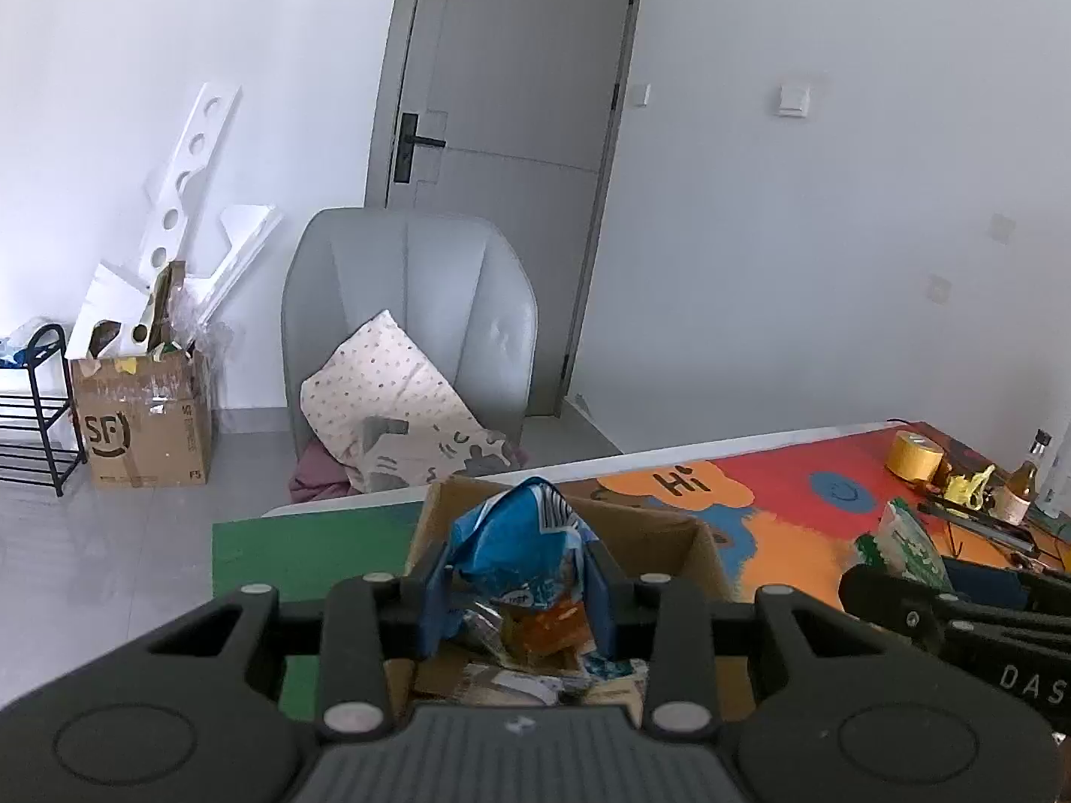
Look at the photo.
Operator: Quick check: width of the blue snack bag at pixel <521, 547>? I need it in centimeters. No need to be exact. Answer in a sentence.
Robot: A gripper closing on the blue snack bag at pixel <521, 547> needs an opening of about 3 cm.
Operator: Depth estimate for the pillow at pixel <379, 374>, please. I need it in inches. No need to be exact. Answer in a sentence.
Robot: The pillow at pixel <379, 374> lies at roughly 38 in from the camera.
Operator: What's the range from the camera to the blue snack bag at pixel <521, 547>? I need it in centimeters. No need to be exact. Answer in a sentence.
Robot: In camera coordinates, the blue snack bag at pixel <521, 547> has a depth of 14 cm.
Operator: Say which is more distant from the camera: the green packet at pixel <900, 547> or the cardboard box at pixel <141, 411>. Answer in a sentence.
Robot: Checking the green packet at pixel <900, 547> against the cardboard box at pixel <141, 411>, the farther from the camera turns out to be the cardboard box.
